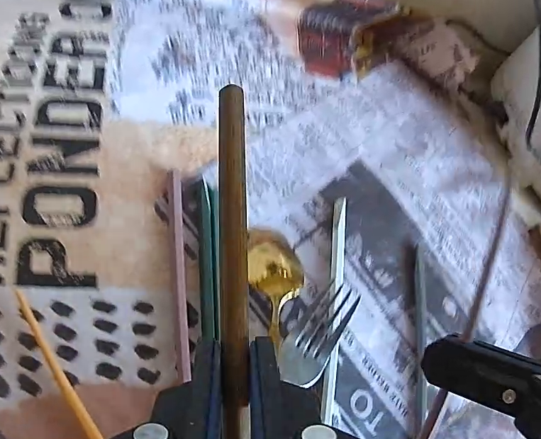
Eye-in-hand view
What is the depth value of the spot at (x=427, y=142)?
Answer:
14.3 inches.
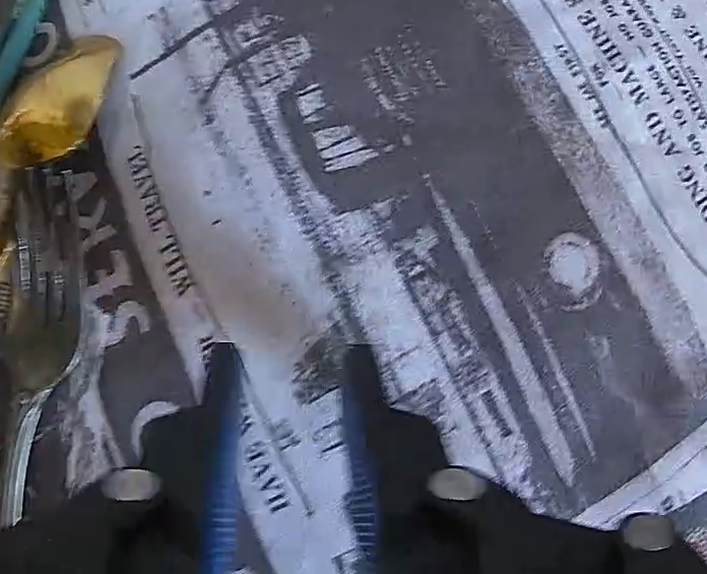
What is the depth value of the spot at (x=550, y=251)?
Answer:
5.5 inches.
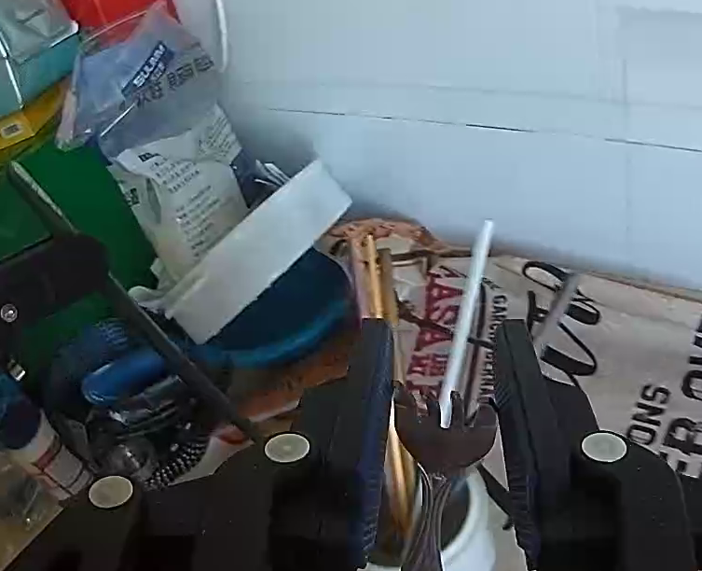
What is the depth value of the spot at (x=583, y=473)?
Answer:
2.9 inches.
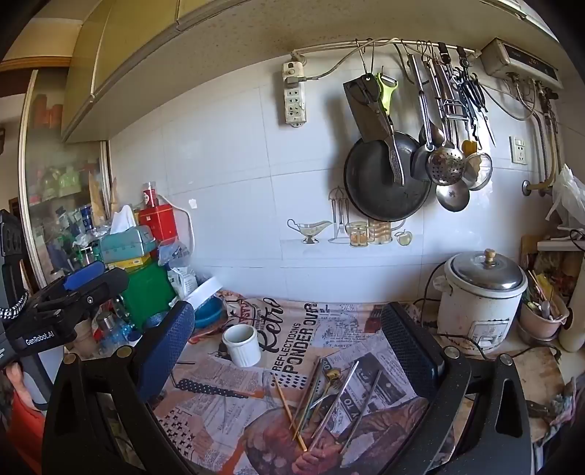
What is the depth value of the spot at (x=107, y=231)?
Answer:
27.9 inches.
